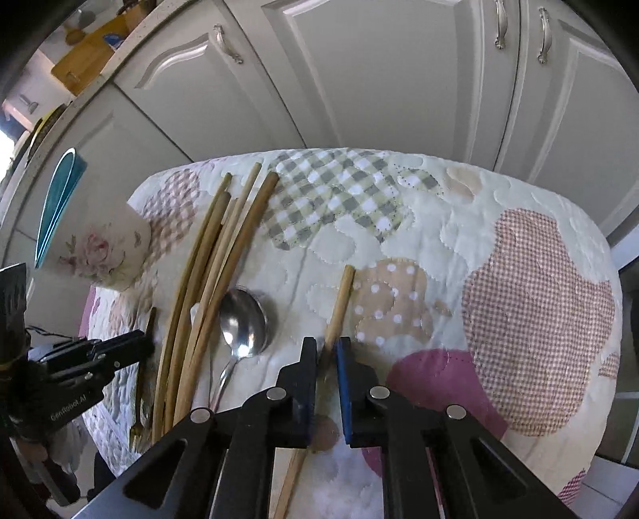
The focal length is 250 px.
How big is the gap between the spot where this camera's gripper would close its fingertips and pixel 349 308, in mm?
27

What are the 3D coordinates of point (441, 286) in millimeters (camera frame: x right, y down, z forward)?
(63, 1, 120)

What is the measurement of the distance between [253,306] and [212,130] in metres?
0.659

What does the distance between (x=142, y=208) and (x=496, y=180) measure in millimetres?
382

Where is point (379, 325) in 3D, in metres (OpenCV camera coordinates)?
(0.030, 0.021, 0.124)

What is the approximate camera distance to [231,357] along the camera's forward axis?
14.4 cm

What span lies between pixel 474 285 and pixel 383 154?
10.9 centimetres

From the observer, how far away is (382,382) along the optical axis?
0.377 feet

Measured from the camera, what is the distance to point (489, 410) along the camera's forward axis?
91 millimetres

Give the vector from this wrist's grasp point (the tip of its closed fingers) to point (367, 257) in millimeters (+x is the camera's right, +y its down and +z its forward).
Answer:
(25, -51, 8)

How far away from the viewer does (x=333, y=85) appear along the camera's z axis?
348mm

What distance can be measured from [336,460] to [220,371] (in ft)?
0.296

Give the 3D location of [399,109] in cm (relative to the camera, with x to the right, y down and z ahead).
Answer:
(14.5, -32.8, 36.1)

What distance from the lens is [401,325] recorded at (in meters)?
0.121

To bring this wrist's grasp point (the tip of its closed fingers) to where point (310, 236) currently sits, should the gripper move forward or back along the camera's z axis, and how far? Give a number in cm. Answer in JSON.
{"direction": "forward", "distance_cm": 2.4}

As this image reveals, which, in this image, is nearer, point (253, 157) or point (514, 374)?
point (514, 374)

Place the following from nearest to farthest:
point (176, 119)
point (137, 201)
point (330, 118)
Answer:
1. point (137, 201)
2. point (330, 118)
3. point (176, 119)

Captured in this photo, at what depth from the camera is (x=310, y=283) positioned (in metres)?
0.144

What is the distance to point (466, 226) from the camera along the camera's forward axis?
0.406 ft

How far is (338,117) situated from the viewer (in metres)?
0.430

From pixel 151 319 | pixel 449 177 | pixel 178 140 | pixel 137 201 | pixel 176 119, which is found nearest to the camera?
pixel 449 177

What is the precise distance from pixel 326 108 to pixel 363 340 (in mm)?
483

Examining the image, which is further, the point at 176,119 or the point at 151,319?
the point at 176,119

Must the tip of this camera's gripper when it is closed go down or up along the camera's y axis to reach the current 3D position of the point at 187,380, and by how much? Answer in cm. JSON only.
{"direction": "down", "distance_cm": 2.7}

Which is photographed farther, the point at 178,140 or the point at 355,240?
the point at 178,140

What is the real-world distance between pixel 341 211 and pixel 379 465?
150mm

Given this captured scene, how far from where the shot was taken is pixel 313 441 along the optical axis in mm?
114
